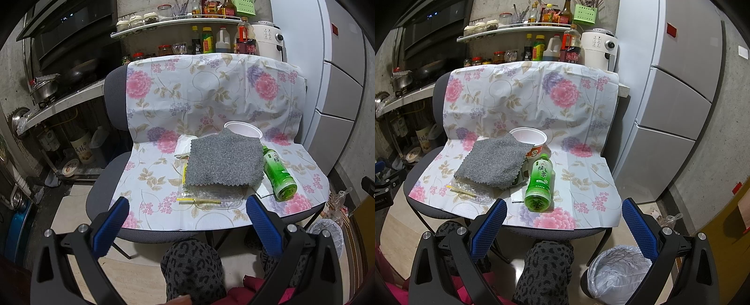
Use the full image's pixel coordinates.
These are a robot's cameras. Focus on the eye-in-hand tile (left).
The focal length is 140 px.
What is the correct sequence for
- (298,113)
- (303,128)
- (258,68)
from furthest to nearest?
(303,128) > (298,113) > (258,68)

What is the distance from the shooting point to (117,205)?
9.1cm

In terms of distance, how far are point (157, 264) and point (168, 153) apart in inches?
23.63

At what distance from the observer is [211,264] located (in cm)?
28.1

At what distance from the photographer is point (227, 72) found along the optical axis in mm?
441

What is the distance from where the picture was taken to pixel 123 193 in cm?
40.1

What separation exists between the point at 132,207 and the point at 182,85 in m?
0.425

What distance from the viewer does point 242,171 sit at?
329mm

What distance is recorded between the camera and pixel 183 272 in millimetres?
253

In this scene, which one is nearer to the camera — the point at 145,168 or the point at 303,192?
the point at 303,192

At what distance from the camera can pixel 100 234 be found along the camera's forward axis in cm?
6.3

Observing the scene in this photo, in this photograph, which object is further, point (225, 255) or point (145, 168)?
point (225, 255)

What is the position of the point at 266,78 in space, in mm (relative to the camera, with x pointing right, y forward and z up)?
(314, 444, 315)

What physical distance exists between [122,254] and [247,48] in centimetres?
126.3

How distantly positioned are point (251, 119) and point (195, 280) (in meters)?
0.578

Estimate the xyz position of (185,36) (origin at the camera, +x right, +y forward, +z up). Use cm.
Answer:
(-0.8, 67.3, 76.4)

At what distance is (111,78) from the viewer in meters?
0.454
